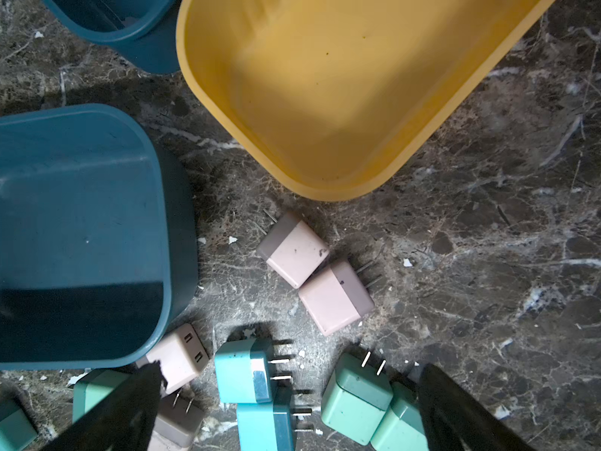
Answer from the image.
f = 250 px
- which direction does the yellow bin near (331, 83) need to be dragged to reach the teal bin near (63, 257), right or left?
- left
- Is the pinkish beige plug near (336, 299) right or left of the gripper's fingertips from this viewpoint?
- right
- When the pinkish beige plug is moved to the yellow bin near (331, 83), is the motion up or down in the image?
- up
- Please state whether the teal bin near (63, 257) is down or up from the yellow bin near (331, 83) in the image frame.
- down
